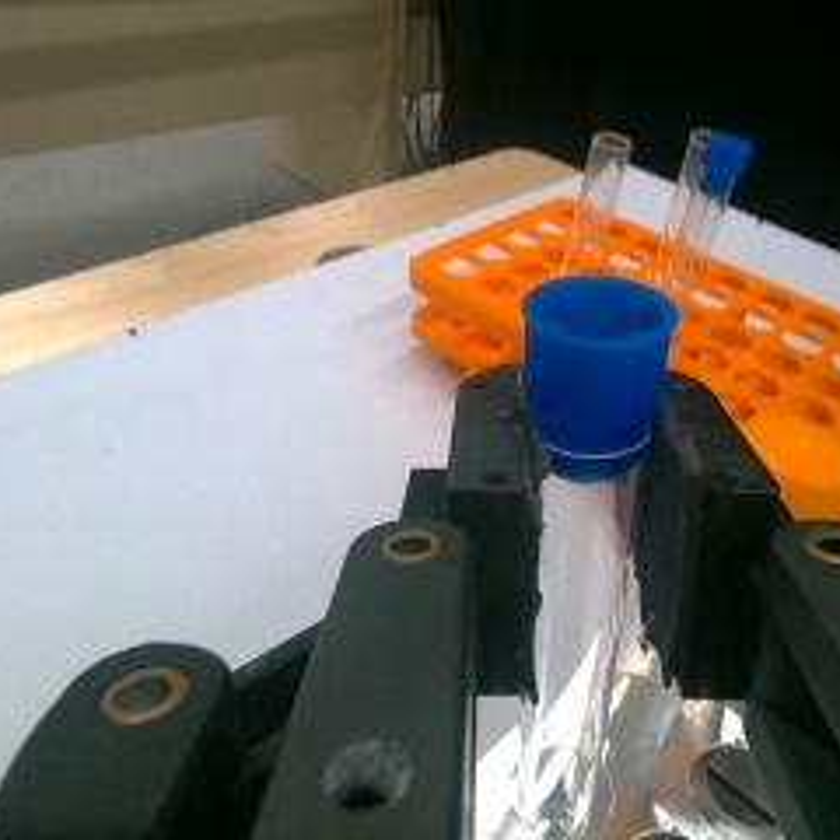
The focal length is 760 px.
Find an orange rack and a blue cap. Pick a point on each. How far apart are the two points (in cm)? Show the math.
Orange rack: pixel (785, 358), depth ≈ 30.9 cm
Blue cap: pixel (600, 320), depth ≈ 10.0 cm
Offset in the image plane ≈ 10.4 cm
Depth offset = 30.9 − 10.0 = 20.9 cm
Distance = √(offset in the image plane² + depth offset²) = √(10.4² + 20.9²) = 23.3 cm
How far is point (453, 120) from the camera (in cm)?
144.3
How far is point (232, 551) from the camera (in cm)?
26.1
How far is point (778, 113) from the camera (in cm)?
110.0
